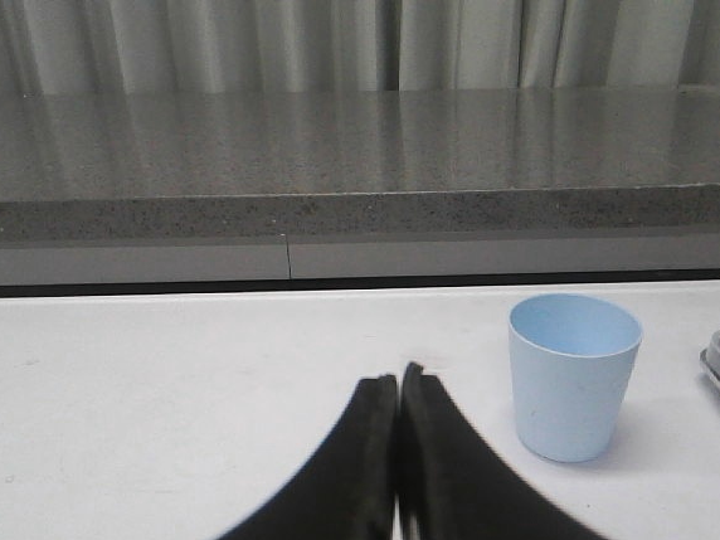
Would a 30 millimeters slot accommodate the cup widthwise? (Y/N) N
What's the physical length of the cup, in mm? 103 millimeters end to end.
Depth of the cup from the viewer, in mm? It's roughly 335 millimeters from the lens.
